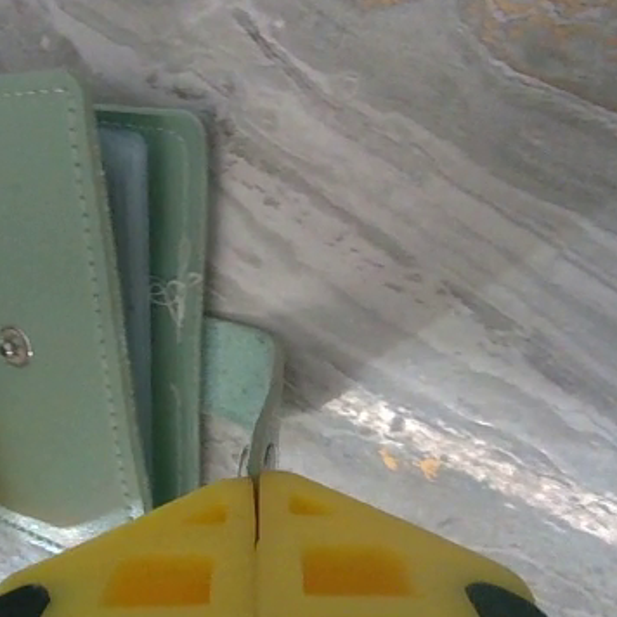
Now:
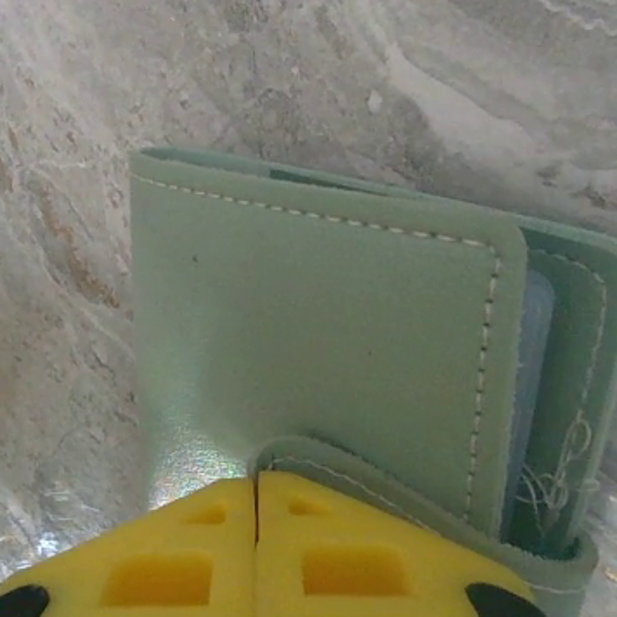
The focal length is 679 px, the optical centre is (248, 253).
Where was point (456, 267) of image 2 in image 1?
[55, 124]
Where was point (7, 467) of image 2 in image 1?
out of view
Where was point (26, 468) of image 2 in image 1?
out of view
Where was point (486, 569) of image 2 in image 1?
on the gripper
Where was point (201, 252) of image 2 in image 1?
out of view
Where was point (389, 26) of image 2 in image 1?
out of view
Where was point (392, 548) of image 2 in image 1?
on the gripper
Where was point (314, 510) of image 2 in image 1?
on the gripper
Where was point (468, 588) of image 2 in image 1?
on the gripper
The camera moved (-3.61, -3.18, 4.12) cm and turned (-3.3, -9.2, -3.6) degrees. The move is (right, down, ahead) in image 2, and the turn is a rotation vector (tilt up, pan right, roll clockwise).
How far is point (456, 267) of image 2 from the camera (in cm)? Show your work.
In image 1: (55, 124)
Lens distortion: small
With the camera's turn undone = (55, 124) rotated by (3.3, 9.2, 3.6) degrees = (176, 79)
Parallax in x = 176 - 456 = -280 px
Pixels from centre = 176 - 248 = -72 px
Depth = (focal length * move right - pixels from centre * move ahead) / parallax = (679 * (-3.61) - (-72) * 4.12) / (-280) = (-2451.19 - (-296.64)) / (-280) = -2154.55 / (-280) = 7.7 cm
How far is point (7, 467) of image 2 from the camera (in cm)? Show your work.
In image 1: out of view, so can't triangulate
Estimated depth: about 18.7 cm
